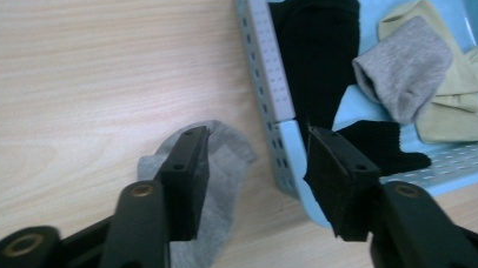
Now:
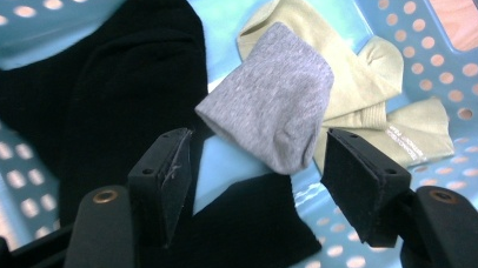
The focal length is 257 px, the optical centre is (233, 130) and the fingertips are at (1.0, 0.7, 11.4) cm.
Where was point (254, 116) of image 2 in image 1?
[390, 75]
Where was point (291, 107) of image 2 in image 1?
[416, 75]
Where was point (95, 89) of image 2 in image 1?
[295, 31]
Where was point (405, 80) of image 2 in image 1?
out of view
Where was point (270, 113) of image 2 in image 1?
[404, 75]
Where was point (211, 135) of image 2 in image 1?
[353, 83]
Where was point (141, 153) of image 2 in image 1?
[310, 80]
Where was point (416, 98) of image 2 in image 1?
out of view
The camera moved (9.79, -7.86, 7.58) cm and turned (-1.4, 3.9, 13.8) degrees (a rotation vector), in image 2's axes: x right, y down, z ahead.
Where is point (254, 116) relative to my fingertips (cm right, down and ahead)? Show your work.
Same point in image 1: (390, 75)
Lens distortion: small
With the camera's turn undone = (390, 75) rotated by (1.4, -3.9, -13.8) degrees = (350, 38)
Disparity in x = 350 - 254 = 96 px
Pixels from centre = 350 - 233 = 117 px
Depth = (focal length * move right - pixels from centre * move ahead) / disparity = (257 * 9.79 - 117 * 7.58) / 96 = (2516.03 - 886.86) / 96 = 1629.17 / 96 = 17.0 cm
Right of the camera = (x - centre x) * depth / focal length = (254 - 233) * 17.0 / 257 = 1.4 cm
Down from the camera = (y - centre y) * depth / focal length = (116 - 130) * 17.0 / 257 = -0.9 cm
From the fingertips = (right, down, depth) - fingertips = (1.4, -0.9, 17.0) - (1.0, 0.7, 11.4) = (0.4, -1.6, 5.6) cm
Between the fingers? no
